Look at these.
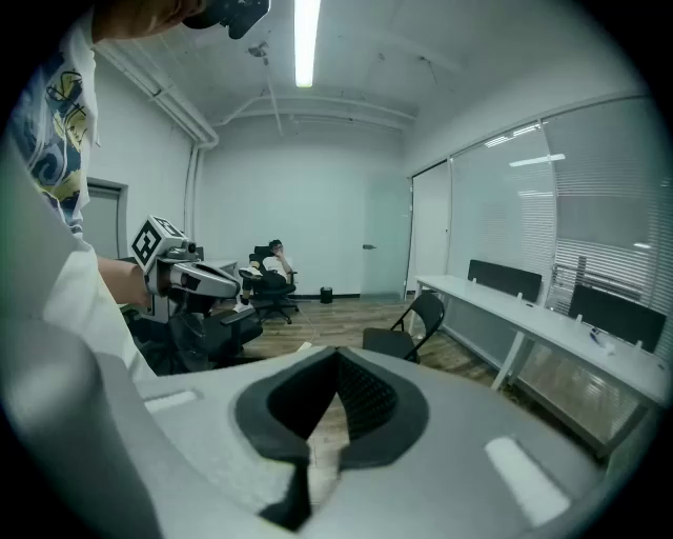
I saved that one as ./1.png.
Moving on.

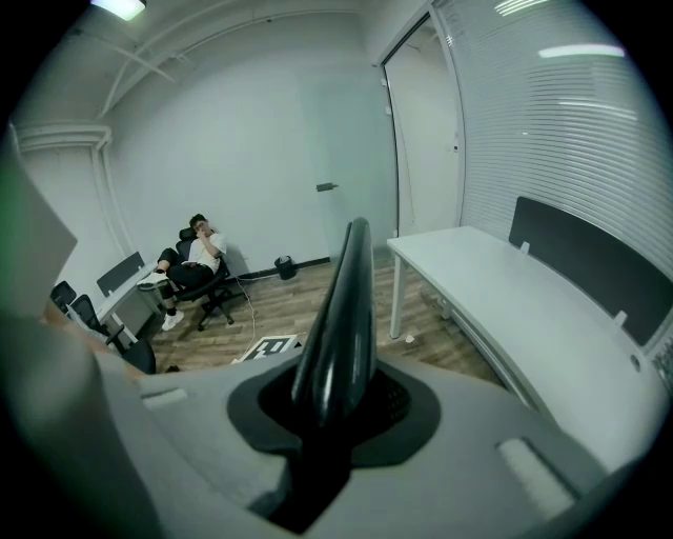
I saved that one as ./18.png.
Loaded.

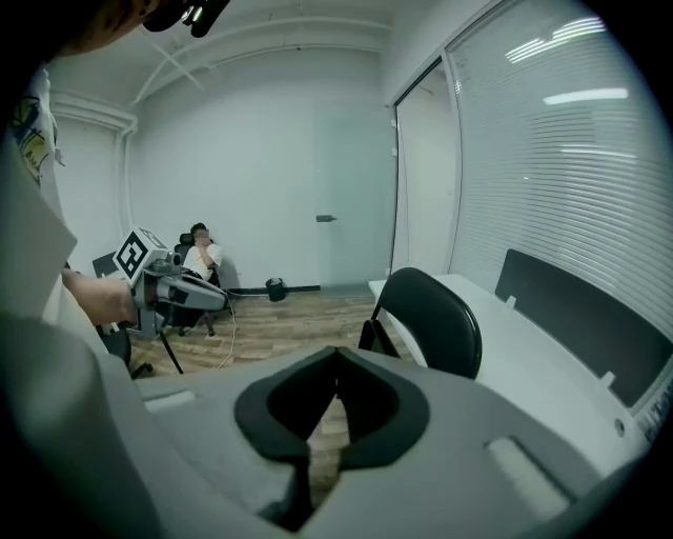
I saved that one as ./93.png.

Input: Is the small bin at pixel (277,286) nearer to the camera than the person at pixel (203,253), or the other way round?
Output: The person.
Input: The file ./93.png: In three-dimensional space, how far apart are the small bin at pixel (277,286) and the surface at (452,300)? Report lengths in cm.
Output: 195 centimetres.
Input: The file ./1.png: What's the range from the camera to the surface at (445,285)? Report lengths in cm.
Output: 135 centimetres.
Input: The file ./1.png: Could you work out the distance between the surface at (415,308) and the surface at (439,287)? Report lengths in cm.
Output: 41 centimetres.
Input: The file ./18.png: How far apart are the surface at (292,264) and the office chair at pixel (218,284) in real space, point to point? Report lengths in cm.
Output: 94 centimetres.
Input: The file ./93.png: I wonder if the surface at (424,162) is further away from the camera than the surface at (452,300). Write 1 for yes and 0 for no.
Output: 1
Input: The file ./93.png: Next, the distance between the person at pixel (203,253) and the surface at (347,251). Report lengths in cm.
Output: 162 centimetres.
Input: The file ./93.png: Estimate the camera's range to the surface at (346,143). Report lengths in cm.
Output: 141 centimetres.
